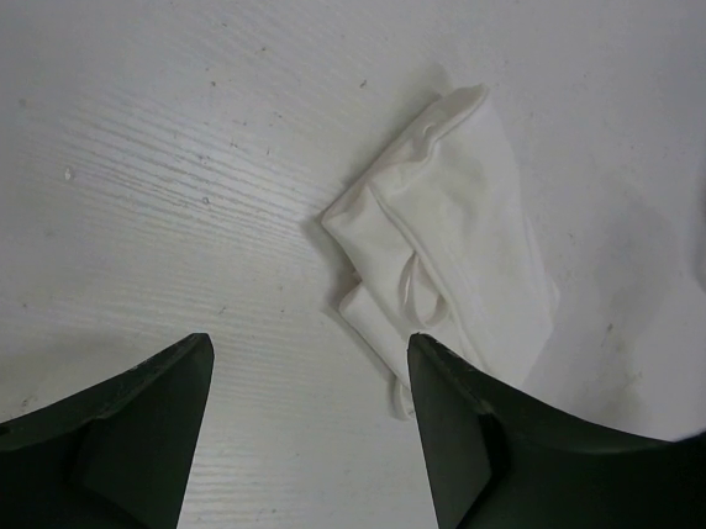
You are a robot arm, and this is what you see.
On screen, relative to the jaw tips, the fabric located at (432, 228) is higher.
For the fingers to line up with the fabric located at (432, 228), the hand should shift 6.1 cm to the right.
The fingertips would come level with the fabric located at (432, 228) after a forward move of 9.9 cm.
